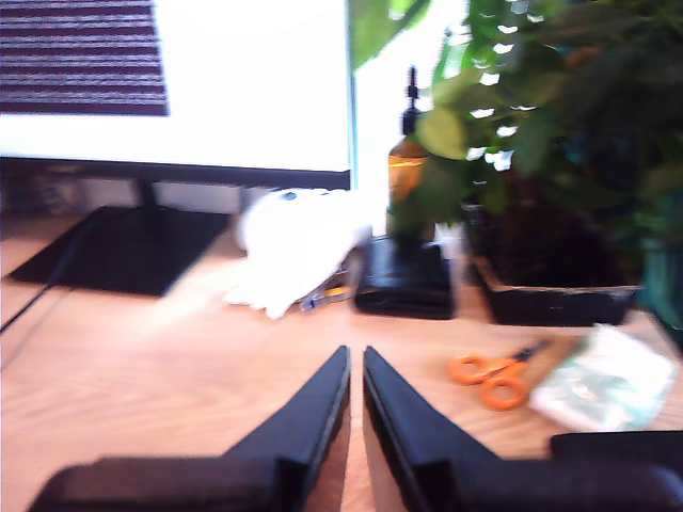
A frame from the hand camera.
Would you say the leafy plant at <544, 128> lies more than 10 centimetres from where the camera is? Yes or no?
Yes
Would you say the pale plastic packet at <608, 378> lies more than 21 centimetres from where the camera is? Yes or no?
Yes
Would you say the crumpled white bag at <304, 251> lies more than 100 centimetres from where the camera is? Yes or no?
No
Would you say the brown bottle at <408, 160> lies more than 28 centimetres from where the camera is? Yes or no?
Yes
